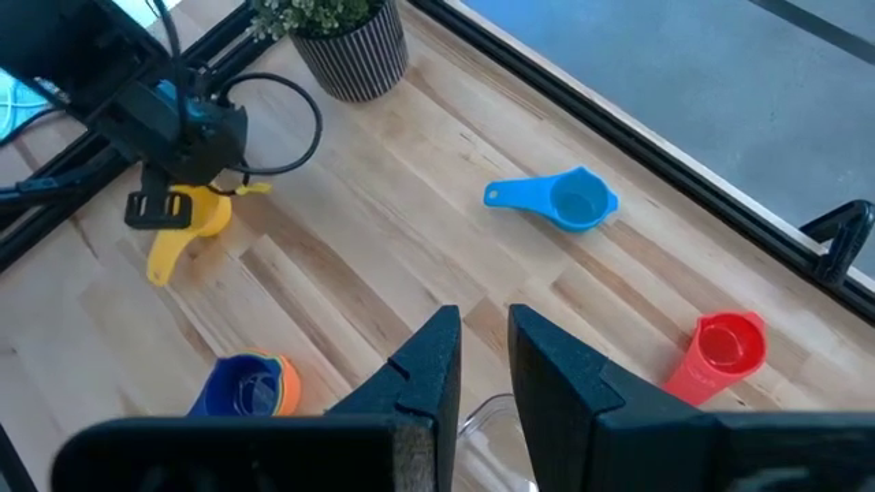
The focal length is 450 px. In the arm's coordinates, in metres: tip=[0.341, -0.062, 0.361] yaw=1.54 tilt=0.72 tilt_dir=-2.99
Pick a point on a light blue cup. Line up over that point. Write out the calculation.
Light blue cup: at (569, 197)
Where the gripper would land: (512, 385)
Error right in the picture ~ 0.071 m
Error up in the picture ~ 0.197 m
Picture right, in the arm's axes = (cos(yaw), sin(yaw)) = (cos(1.54), sin(1.54)) = (0.031, 1.000)
Picture up, in the arm's axes = (-sin(yaw), cos(yaw)) = (-1.000, 0.031)
Move = error right * picture right + error up * picture up = 0.071 * (0.031, 1.000) + 0.197 * (-1.000, 0.031) = (-0.195, 0.077) m
Goal = tip + move = (0.341, -0.062) + (-0.195, 0.077) = (0.146, 0.015) m
Distance to move = sqrt((-0.195)**2 + 0.077**2) = 0.210 m
Lined up before the move (within 0.02 m)? 0.210 >= 0.02, so no
